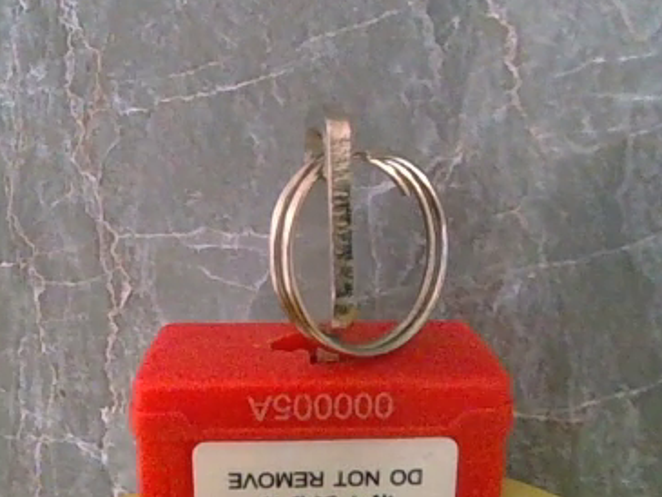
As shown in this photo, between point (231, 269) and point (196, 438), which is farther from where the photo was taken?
point (231, 269)

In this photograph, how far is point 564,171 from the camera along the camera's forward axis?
0.316ft

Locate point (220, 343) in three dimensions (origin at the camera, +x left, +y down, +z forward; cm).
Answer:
(1.2, 1.1, 8.0)

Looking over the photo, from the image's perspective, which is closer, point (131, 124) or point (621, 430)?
point (621, 430)

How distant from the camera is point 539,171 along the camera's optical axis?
0.320 feet

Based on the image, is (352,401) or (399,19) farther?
(399,19)

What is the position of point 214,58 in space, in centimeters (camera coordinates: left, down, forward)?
(1.9, -3.1, 11.5)

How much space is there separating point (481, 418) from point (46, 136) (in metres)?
0.095

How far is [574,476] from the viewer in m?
0.096

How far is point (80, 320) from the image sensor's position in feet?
0.415

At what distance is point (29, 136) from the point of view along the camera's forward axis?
0.130 m

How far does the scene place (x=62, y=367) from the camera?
128mm

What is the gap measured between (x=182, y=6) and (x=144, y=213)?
1.37 inches

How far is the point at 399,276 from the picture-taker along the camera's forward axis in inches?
4.13

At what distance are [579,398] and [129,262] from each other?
0.247 feet

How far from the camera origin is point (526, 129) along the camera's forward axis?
3.86 inches

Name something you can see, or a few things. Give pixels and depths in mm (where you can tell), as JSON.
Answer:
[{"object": "thin metal key", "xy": [336, 216]}, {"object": "round wire split ring", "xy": [419, 262]}, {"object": "red padlock", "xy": [320, 452], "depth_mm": 72}]
